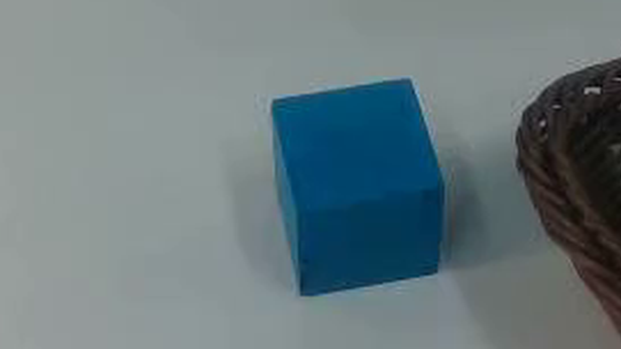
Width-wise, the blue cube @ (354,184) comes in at 2.0 in.
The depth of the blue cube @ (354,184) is 17.6 in.
